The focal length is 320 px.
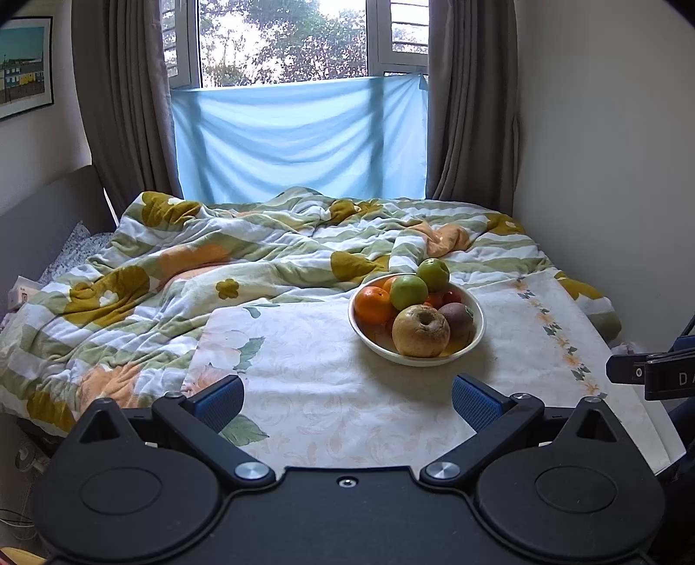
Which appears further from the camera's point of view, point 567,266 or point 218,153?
point 218,153

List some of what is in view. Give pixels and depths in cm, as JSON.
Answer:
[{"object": "rumpled striped quilt", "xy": [217, 270], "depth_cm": 87.1}, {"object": "blue sheet", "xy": [300, 139], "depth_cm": 143.5}]

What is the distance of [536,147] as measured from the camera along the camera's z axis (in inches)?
43.41

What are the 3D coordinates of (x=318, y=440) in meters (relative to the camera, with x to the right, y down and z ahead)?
(-0.031, 0.147, 0.326)

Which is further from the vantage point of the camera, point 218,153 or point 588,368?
point 218,153

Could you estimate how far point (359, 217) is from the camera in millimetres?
1217

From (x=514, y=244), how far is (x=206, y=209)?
1.108 m

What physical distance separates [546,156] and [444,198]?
1.882ft

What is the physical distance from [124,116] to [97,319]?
38.90 inches

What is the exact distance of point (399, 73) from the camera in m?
1.272

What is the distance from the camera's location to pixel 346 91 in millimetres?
1307

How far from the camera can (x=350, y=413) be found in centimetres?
35.4

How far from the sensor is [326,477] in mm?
61

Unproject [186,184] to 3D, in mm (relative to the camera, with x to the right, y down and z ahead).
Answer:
(-846, -625, 1473)

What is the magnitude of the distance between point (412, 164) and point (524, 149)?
59.0cm

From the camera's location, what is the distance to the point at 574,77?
723 mm

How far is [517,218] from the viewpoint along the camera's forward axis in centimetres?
137.9
